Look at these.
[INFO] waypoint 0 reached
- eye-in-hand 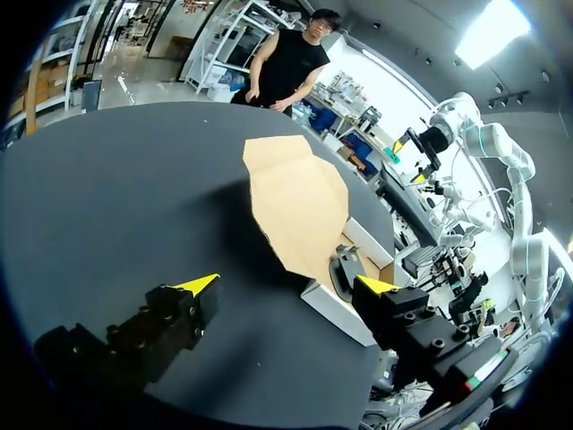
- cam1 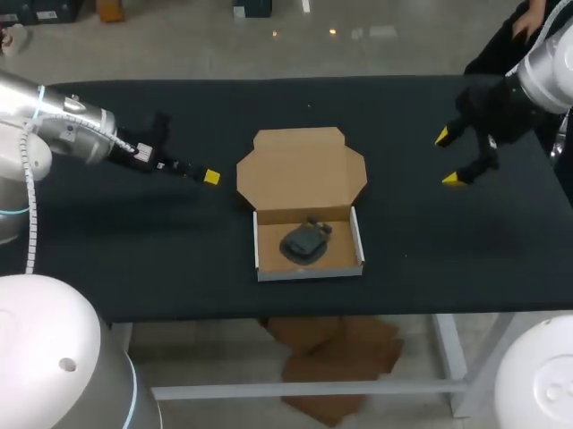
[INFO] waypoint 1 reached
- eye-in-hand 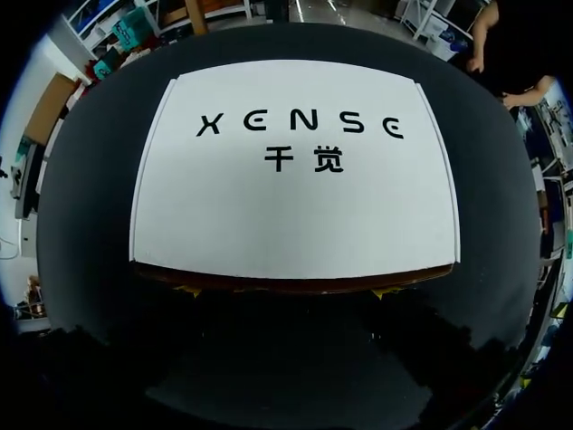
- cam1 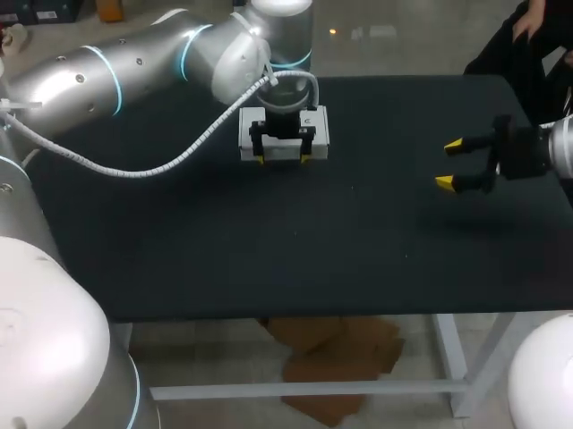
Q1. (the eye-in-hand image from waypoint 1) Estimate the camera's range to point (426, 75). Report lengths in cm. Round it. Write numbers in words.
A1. fifteen centimetres

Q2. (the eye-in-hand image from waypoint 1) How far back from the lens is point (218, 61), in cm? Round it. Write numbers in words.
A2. fifteen centimetres

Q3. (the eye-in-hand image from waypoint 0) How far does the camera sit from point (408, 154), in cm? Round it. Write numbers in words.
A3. three hundred eighty-two centimetres

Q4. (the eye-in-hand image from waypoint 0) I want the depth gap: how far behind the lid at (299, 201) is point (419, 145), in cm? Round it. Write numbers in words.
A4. fifteen centimetres

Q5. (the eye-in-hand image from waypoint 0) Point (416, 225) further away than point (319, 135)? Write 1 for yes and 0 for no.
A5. 0

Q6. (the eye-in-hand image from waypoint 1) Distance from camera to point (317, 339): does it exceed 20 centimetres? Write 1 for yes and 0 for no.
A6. 0

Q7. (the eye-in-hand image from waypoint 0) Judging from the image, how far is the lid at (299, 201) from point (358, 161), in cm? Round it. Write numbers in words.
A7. four hundred forty-four centimetres

